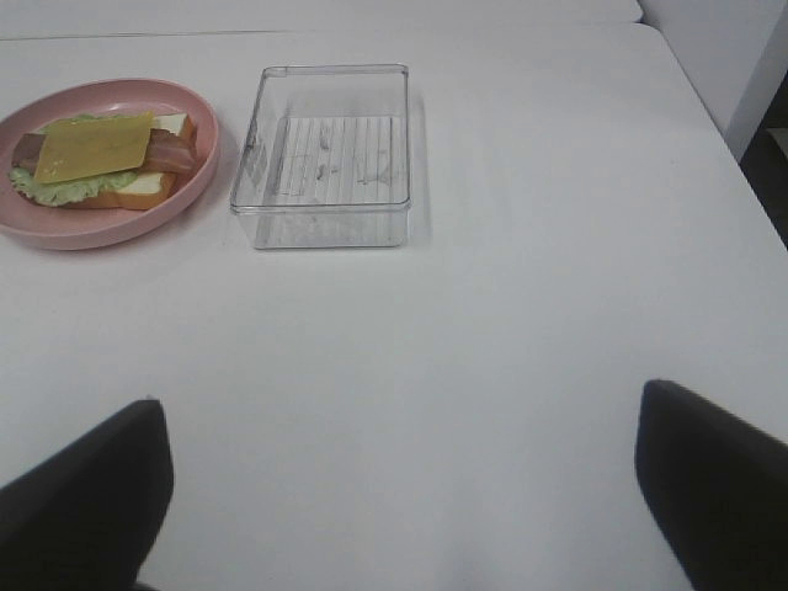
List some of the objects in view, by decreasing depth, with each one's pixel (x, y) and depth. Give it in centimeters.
- clear plastic basket: [324, 163], 54.3 cm
- bacon slice: [166, 152], 51.1 cm
- yellow cheese slice: [72, 149], 50.8 cm
- pink plate: [22, 221], 49.2 cm
- bread slice: [149, 190], 48.9 cm
- green lettuce leaf: [56, 193], 48.3 cm

